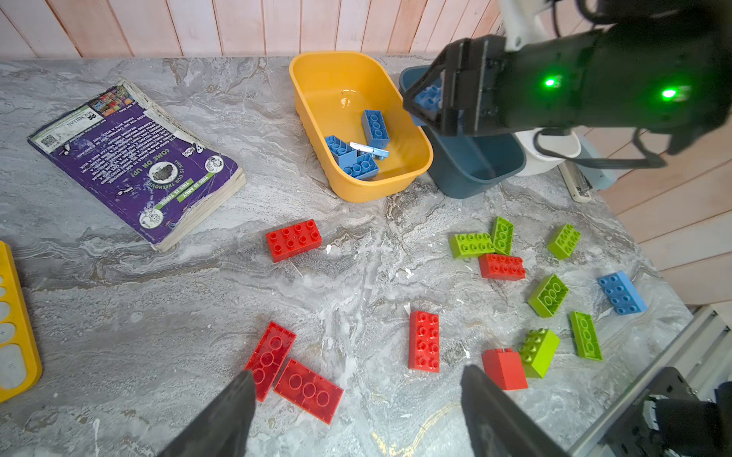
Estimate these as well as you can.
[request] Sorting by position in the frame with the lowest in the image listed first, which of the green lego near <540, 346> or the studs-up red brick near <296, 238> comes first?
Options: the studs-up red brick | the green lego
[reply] the green lego
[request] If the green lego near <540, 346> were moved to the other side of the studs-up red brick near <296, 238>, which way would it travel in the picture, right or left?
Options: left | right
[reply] left
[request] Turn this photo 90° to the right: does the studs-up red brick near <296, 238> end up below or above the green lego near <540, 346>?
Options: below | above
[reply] above
